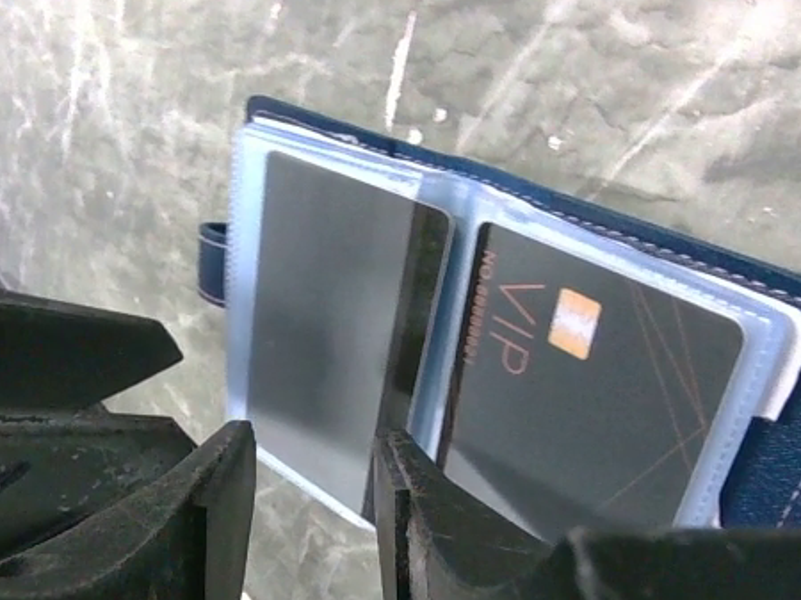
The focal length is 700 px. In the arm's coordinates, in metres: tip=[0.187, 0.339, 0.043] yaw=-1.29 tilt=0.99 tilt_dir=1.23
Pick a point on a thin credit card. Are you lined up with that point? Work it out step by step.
Thin credit card: at (346, 305)
Spot straight below the gripper: (398, 405)
Error right in the picture: about -0.016 m
Error up in the picture: about 0.020 m
Picture right, in the arm's axes = (cos(yaw), sin(yaw)) = (cos(-1.29), sin(-1.29)) = (0.277, -0.961)
Picture up, in the arm's axes = (-sin(yaw), cos(yaw)) = (0.961, 0.277)
Move = error right * picture right + error up * picture up = -0.016 * (0.277, -0.961) + 0.020 * (0.961, 0.277) = (0.015, 0.021) m
Goal = tip + move = (0.187, 0.339) + (0.015, 0.021) = (0.202, 0.360) m
Distance to move = sqrt(0.015^2 + 0.021^2) = 0.026 m
Lined up (within 0.02 m)? 0.026 >= 0.02, so no
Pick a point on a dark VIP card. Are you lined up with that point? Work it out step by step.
Dark VIP card: at (590, 374)
Spot straight below the gripper: (398, 405)
Error right in the picture: about 0.045 m
Error up in the picture: about 0.021 m
Picture right, in the arm's axes = (cos(yaw), sin(yaw)) = (cos(-1.29), sin(-1.29)) = (0.277, -0.961)
Picture up, in the arm's axes = (-sin(yaw), cos(yaw)) = (0.961, 0.277)
Move = error right * picture right + error up * picture up = 0.045 * (0.277, -0.961) + 0.021 * (0.961, 0.277) = (0.033, -0.037) m
Goal = tip + move = (0.187, 0.339) + (0.033, -0.037) = (0.220, 0.302) m
Distance to move = sqrt(0.033^2 + (-0.037)^2) = 0.050 m
Lined up (within 0.02 m)? 0.050 >= 0.02, so no
